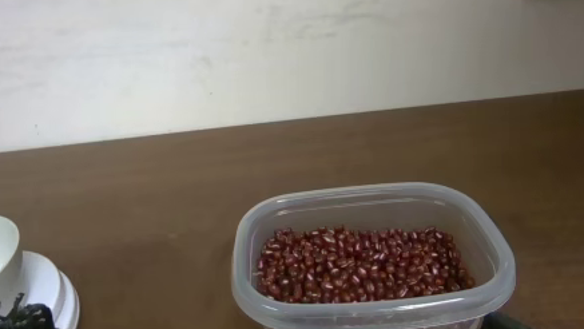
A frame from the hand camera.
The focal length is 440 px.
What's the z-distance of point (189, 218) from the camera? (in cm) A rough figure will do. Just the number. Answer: 43
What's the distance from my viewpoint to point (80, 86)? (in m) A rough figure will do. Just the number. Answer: 0.59
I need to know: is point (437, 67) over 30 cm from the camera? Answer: Yes
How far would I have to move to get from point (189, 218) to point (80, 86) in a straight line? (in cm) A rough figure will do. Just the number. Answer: 29
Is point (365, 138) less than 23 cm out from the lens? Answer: No
